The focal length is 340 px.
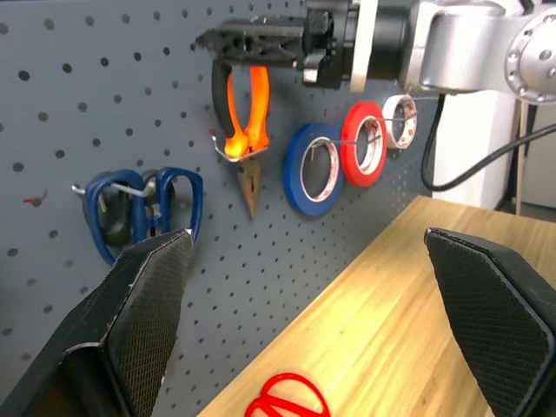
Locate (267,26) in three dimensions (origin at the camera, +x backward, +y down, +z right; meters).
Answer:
(-0.211, -0.114, -0.005)

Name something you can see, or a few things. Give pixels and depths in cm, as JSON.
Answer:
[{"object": "pliers", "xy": [246, 130], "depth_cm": 29.4}]

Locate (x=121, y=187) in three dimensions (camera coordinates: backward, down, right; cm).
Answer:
(-21.9, -1.5, -9.9)

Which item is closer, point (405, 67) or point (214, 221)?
point (405, 67)

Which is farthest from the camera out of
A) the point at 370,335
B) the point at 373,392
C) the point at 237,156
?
the point at 370,335

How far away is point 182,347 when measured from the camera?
34.1cm

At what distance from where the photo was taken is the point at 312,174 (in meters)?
0.411

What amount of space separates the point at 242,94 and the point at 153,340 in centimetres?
28.0

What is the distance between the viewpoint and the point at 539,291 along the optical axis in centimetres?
6.6

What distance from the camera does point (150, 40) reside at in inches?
9.76

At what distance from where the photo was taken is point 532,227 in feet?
1.868

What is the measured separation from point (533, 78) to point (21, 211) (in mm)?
318

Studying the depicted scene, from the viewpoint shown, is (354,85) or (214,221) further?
(214,221)

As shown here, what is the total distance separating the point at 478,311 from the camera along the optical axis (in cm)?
7.8

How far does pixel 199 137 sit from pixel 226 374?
264 millimetres

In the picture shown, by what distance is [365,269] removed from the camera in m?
0.521

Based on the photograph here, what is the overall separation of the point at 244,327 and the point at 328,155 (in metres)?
0.235

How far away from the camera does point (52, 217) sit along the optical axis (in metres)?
0.226
